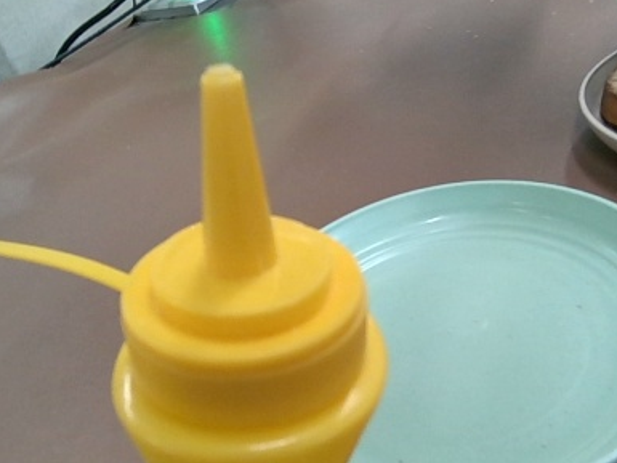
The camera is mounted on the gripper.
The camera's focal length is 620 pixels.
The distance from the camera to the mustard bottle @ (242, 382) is 8.0 cm.
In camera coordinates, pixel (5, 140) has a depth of 75.6 cm.
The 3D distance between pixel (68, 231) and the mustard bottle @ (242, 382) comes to 45.9 cm.
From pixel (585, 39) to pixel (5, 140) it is 63.7 cm.
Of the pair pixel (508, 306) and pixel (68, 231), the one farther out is pixel (68, 231).
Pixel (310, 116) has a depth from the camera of 55.4 cm.
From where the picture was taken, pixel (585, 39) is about 52.3 cm away.
